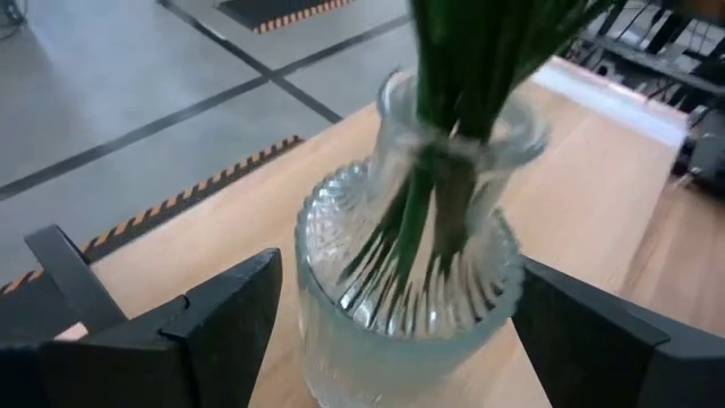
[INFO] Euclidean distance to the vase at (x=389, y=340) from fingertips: 23 mm.
